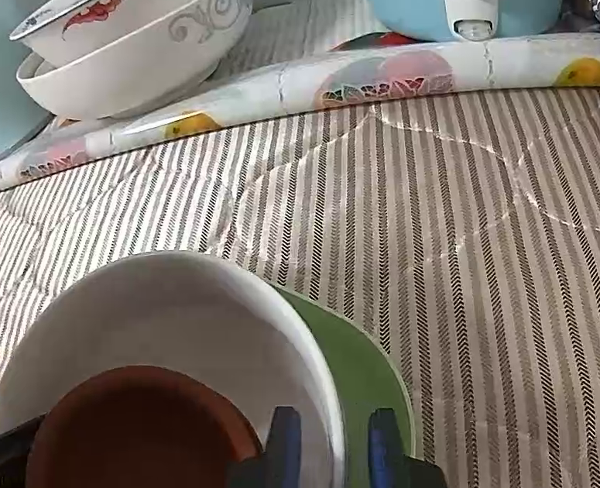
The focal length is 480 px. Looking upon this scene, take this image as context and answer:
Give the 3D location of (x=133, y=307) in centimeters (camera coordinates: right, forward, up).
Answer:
(-5.7, 15.5, -2.1)

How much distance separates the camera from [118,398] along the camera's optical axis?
5.10 inches

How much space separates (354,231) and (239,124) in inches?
4.65

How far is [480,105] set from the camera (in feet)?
0.854

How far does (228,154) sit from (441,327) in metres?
0.170

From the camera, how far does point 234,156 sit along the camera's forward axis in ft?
0.943

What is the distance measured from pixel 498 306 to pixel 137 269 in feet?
0.465

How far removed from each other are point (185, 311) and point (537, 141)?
0.202 metres

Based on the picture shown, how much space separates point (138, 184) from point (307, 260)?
0.461ft

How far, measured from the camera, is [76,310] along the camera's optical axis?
0.492 ft

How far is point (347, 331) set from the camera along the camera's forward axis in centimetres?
15.1

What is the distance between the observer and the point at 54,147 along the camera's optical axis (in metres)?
0.324

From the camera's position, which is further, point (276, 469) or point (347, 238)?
point (347, 238)

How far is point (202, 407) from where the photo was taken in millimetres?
126

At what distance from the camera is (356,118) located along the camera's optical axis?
27.9 centimetres

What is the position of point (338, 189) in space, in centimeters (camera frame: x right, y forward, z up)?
(2.0, 24.8, 2.9)

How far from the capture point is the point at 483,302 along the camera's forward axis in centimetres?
18.9

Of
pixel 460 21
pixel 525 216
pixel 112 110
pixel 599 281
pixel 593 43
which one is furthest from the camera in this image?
pixel 112 110

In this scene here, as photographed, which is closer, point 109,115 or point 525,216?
point 525,216

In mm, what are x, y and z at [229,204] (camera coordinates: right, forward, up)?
(-39, 264, 23)

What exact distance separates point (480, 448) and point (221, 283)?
0.111 meters

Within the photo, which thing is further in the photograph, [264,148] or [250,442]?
[264,148]

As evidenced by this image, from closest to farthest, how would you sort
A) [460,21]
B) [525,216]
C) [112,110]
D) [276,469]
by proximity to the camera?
[276,469] < [525,216] < [460,21] < [112,110]
